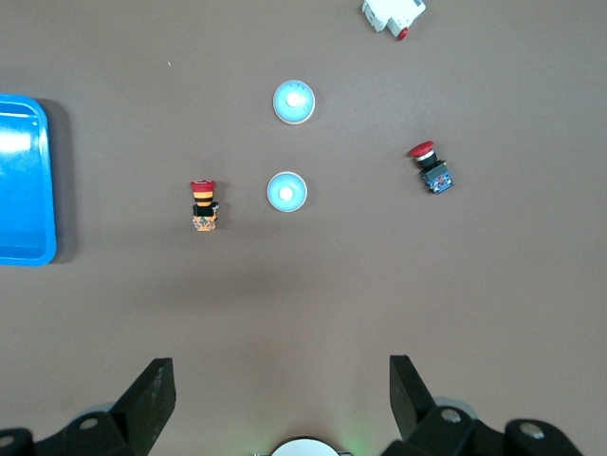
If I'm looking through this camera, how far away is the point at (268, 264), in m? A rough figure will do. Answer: Estimated at 0.62m.
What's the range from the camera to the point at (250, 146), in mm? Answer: Somewhere near 584mm.
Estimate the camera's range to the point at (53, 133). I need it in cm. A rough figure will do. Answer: I'd estimate 58cm.
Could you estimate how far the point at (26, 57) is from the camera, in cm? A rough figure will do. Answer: Its depth is about 56cm.
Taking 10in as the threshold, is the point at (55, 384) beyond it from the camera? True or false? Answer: true
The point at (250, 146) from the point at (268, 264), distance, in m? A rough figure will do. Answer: I get 0.20m.
